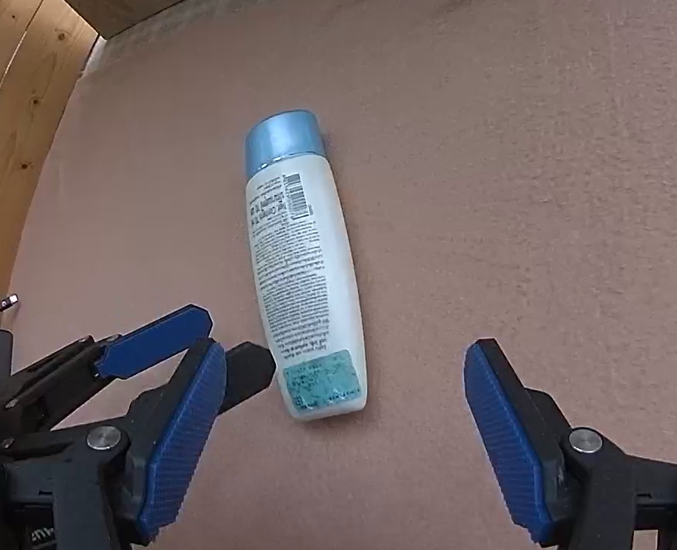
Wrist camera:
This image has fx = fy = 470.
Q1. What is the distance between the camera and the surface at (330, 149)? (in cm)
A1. approx. 22.5 cm

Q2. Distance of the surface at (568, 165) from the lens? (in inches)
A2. approx. 6.4 in

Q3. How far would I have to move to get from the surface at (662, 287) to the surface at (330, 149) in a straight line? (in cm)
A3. approx. 16.3 cm

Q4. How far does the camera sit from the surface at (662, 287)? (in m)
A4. approx. 0.136 m

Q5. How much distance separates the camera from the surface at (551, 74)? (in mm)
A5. approx. 172 mm

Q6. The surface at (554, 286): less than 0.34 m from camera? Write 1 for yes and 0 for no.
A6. 1

